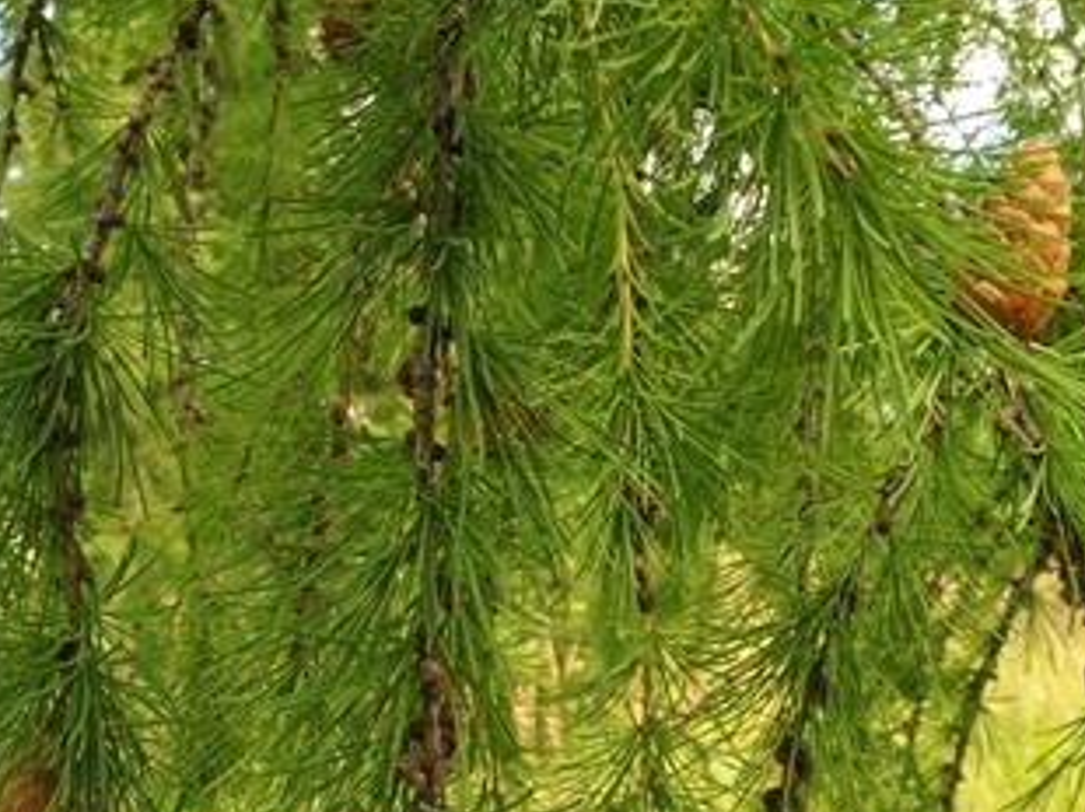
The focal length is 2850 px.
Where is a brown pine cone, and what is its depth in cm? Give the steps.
Pixel: (1027, 246)
Endpoints: (1009, 330), (1041, 141)
Apparent size = sqrt((1041 - 1009)^2 + (330 - 141)^2) = 192 px
True size: about 3.4 cm
Distance = focal length * true size / apparent size = 2850 * 3.4 / 192 = 50.5 cm
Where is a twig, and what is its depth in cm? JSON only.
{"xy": [428, 453], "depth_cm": 52.0}
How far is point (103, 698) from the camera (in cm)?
55.6
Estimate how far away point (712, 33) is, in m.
0.475
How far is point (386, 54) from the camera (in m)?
0.610
